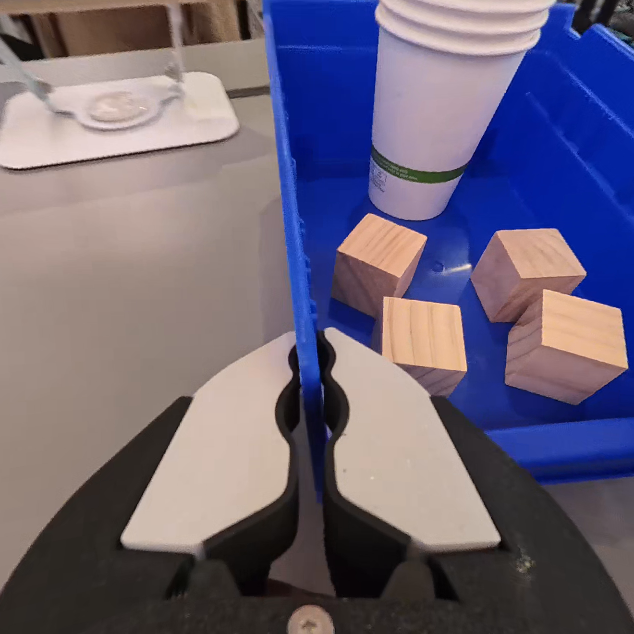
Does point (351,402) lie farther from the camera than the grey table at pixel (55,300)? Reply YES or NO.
NO.
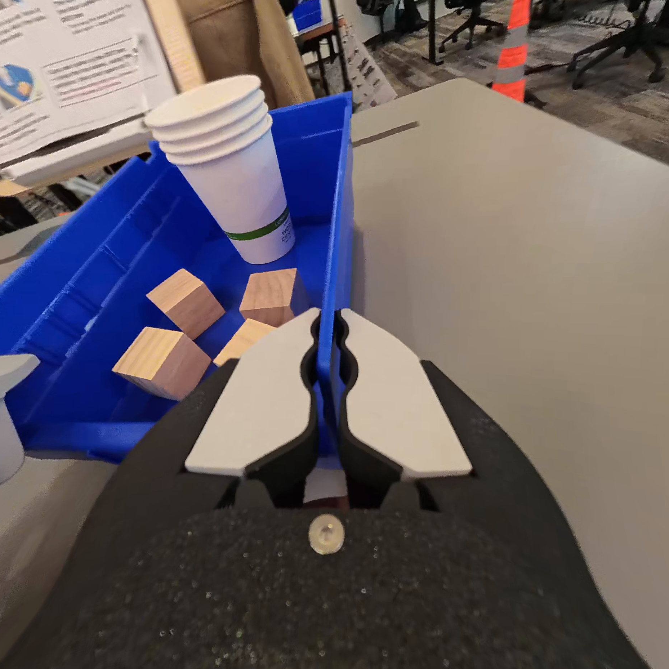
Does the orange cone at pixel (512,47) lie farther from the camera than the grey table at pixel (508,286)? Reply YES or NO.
YES.
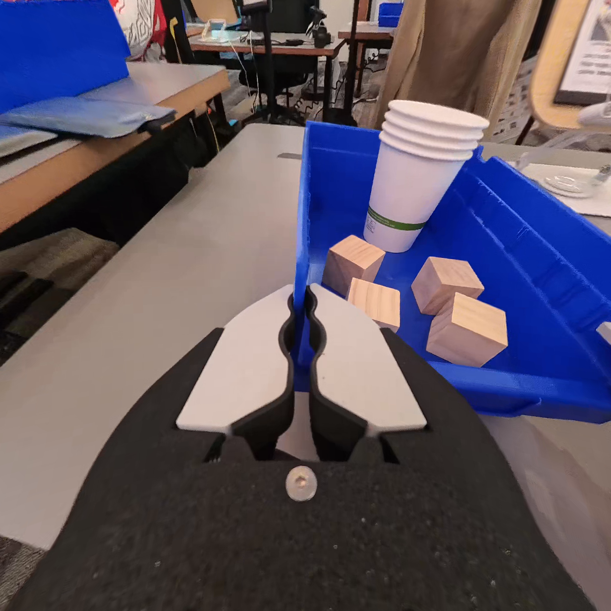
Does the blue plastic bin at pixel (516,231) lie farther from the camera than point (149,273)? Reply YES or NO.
NO.
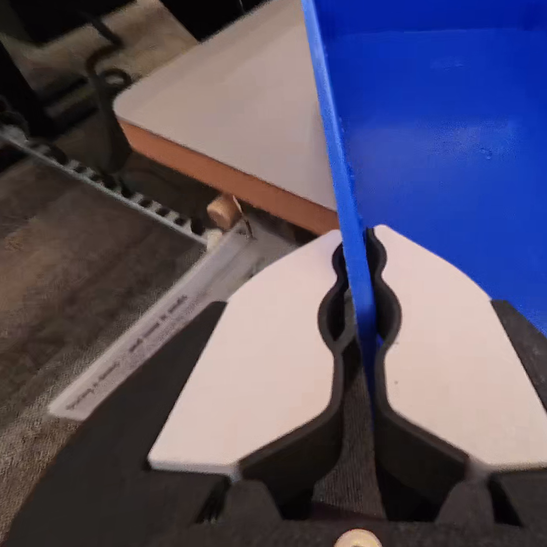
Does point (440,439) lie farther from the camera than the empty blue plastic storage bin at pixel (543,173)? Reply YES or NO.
NO.
